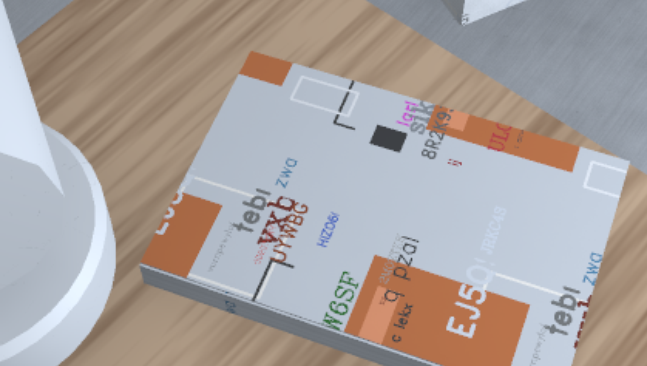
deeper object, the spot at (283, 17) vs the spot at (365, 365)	The spot at (283, 17).
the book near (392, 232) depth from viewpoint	19.3 in.
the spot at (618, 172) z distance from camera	19.9 in.
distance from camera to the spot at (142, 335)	18.9 in.
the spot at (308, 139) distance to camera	20.3 in.
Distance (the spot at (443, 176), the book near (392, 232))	1.4 in.
